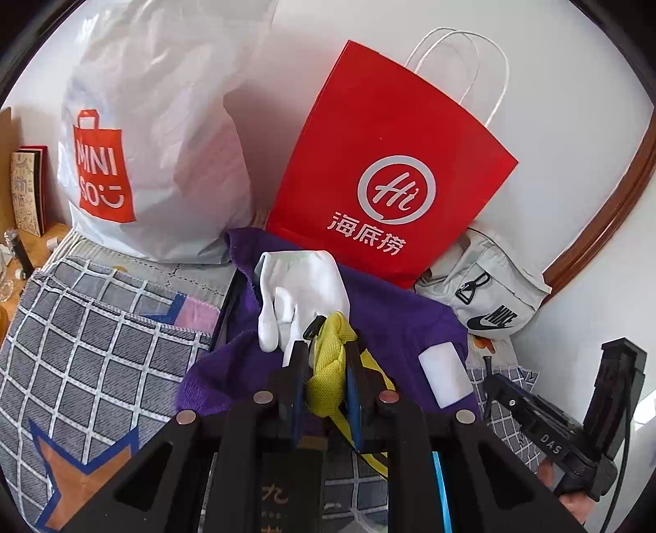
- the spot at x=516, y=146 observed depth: 28 cm
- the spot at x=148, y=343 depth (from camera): 19 cm
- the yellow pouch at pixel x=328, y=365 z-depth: 10 cm
